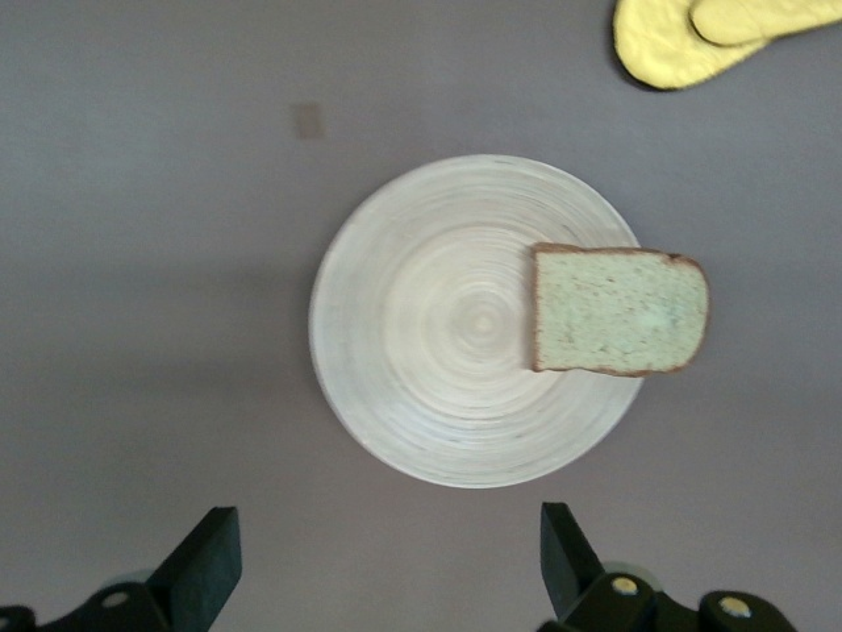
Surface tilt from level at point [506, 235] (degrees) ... 16
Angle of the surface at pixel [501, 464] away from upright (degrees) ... 66
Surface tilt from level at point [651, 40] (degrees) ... 3
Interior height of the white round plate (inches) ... 1.2
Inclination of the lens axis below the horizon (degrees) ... 77
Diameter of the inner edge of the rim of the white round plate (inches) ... 11.0
